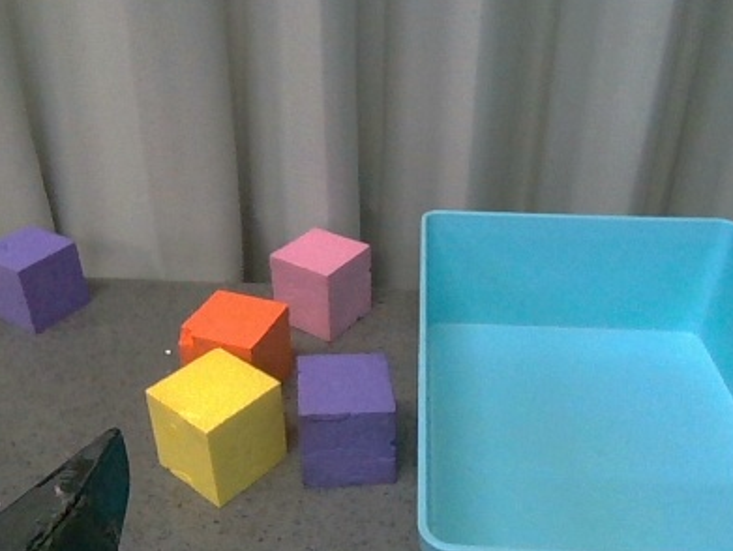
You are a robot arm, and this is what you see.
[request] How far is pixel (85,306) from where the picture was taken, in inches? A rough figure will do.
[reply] That's 26 in.
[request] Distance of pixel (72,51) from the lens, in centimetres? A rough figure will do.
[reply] Somewhere near 62 cm.
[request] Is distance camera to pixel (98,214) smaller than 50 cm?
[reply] No
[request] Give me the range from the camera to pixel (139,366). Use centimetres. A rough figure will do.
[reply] Looks like 58 cm.
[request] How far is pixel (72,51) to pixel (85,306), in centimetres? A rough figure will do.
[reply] The distance is about 22 cm.
